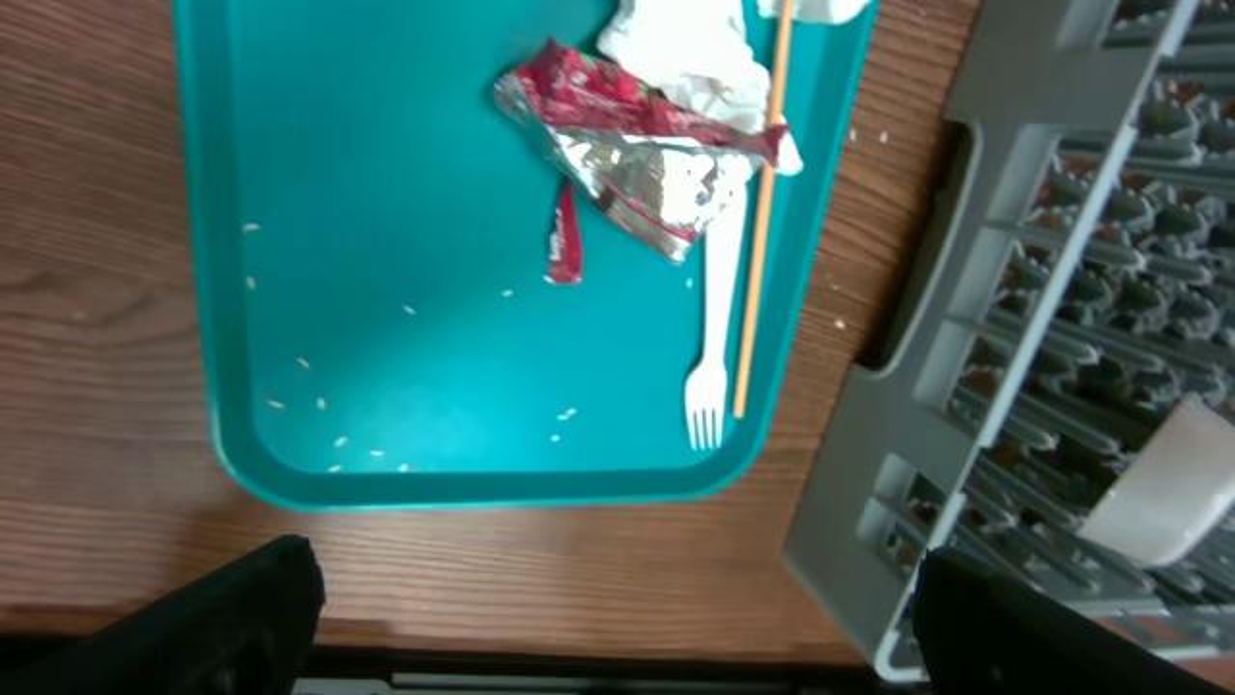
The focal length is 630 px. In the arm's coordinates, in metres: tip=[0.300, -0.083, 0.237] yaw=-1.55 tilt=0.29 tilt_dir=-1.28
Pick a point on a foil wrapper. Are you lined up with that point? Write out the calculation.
Foil wrapper: pixel (662, 165)
Going straight down, the gripper lands at: (483, 242)
Gap right in the image ~ 0.083 m
Gap up in the image ~ 0.038 m
Image right, in the arm's axes = (cos(yaw), sin(yaw)) = (cos(-1.55), sin(-1.55)) = (0.021, -1.000)
Image up, in the arm's axes = (-sin(yaw), cos(yaw)) = (1.000, 0.021)
Move = gap right * image right + gap up * image up = 0.083 * (0.021, -1.000) + 0.038 * (1.000, 0.021) = (0.040, -0.082) m
Goal = tip + move = (0.300, -0.083) + (0.040, -0.082) = (0.340, -0.165) m
Length of the move = sqrt(0.040**2 + (-0.082)**2) = 0.091 m
Lined up (within 0.02 m)? 0.091 >= 0.02, so no
